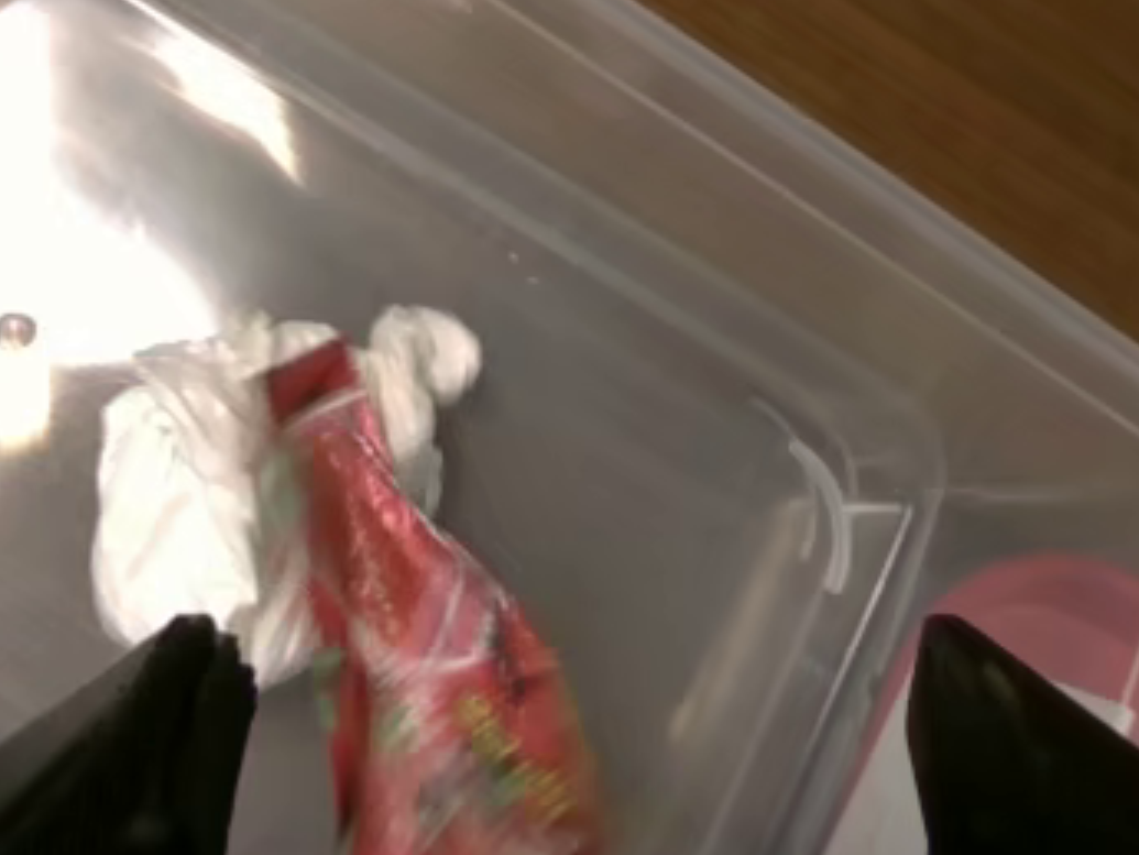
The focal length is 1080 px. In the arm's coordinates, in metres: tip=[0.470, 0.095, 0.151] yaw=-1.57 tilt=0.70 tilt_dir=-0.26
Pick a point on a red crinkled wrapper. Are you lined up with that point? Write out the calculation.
Red crinkled wrapper: pixel (430, 668)
Going straight down, the gripper lands at: (445, 596)
Offset right in the image ~ -0.002 m
Offset up in the image ~ -0.013 m
Image right, in the arm's axes = (cos(yaw), sin(yaw)) = (cos(-1.57), sin(-1.57)) = (0.001, -1.000)
Image up, in the arm's axes = (-sin(yaw), cos(yaw)) = (1.000, 0.001)
Move = offset right * image right + offset up * image up = -0.002 * (0.001, -1.000) + (-0.013) * (1.000, 0.001) = (-0.013, 0.002) m
Target = tip + move = (0.470, 0.095) + (-0.013, 0.002) = (0.457, 0.097) m
Distance to move = sqrt((-0.013)**2 + 0.002**2) = 0.013 m
Lined up (within 0.02 m)? 0.013 < 0.02, so yes
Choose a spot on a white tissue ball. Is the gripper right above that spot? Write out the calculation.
White tissue ball: pixel (199, 506)
Going straight down, the gripper lands at: (445, 596)
Offset right in the image ~ -0.047 m
Offset up in the image ~ 0.016 m
Image right, in the arm's axes = (cos(yaw), sin(yaw)) = (cos(-1.57), sin(-1.57)) = (0.001, -1.000)
Image up, in the arm's axes = (-sin(yaw), cos(yaw)) = (1.000, 0.001)
Move = offset right * image right + offset up * image up = -0.047 * (0.001, -1.000) + 0.016 * (1.000, 0.001) = (0.016, 0.047) m
Target = tip + move = (0.470, 0.095) + (0.016, 0.047) = (0.486, 0.142) m
Distance to move = sqrt(0.016**2 + 0.047**2) = 0.050 m
Lined up (within 0.02 m)? 0.050 >= 0.02, so no
